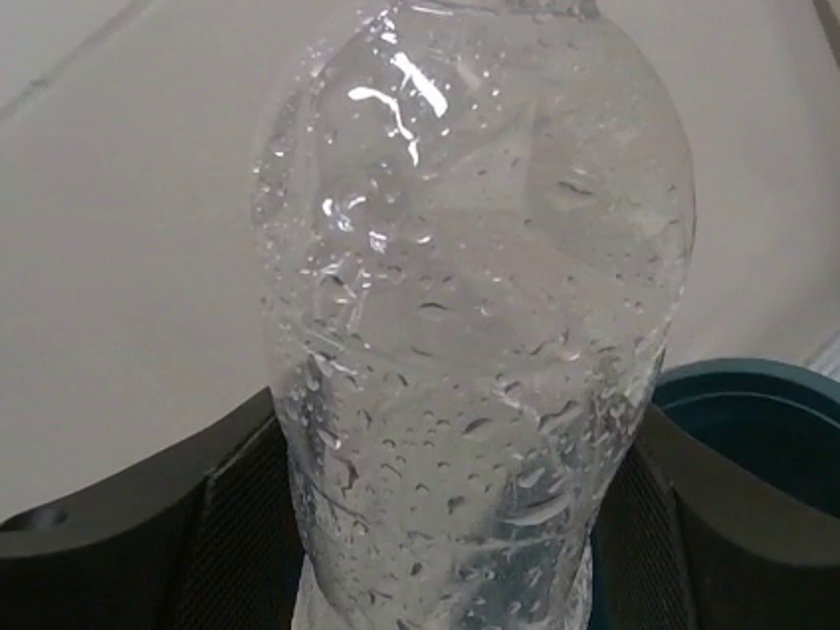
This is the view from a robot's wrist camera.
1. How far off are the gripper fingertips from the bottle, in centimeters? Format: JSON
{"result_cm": 5.5}
